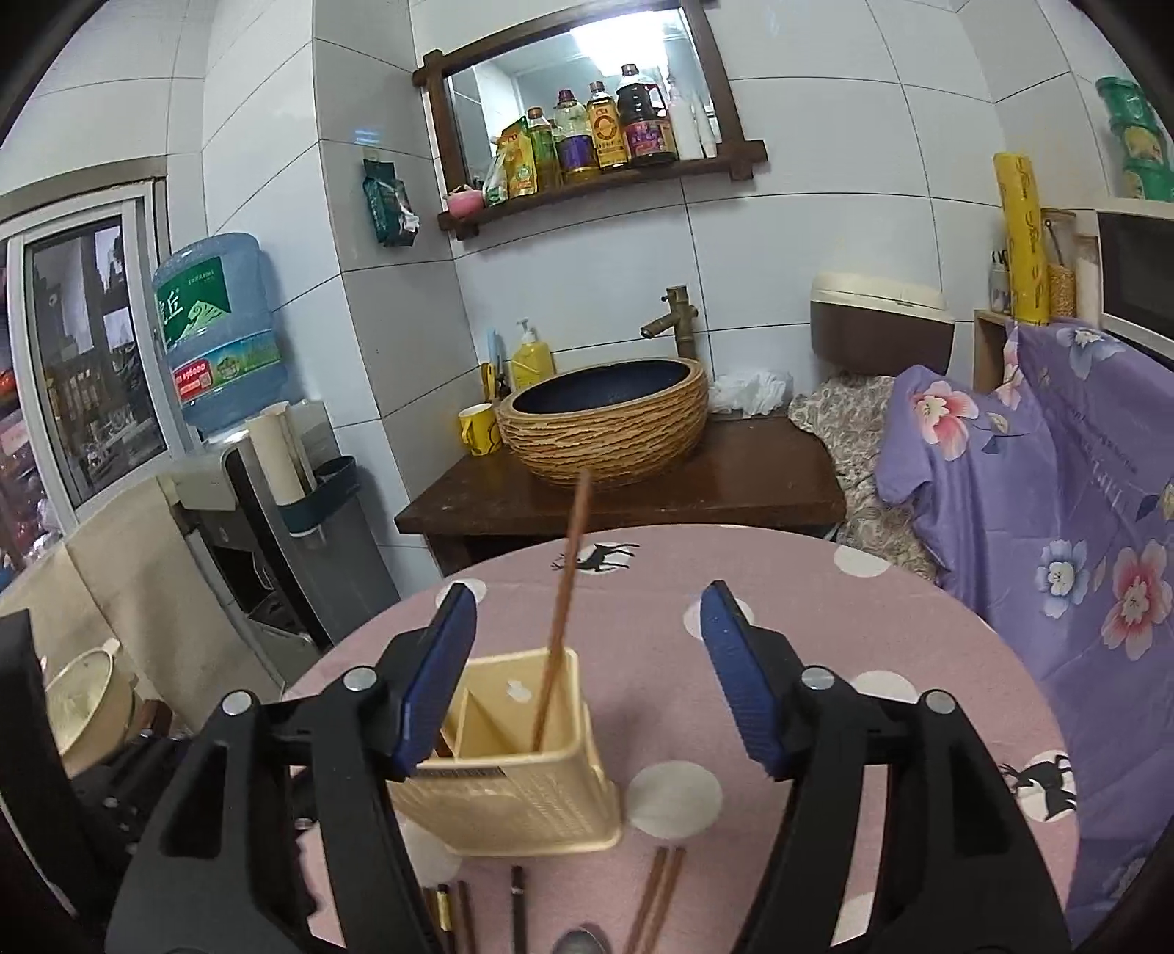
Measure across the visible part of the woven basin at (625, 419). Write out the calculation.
True span ≈ 34.5 cm
Edges: (505, 441), (707, 409)
Apparent span = √((707 - 505)² + (441 - 409)²) = 205 px
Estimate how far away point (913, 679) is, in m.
0.285
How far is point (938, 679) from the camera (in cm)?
27.2
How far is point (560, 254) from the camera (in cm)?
97.2
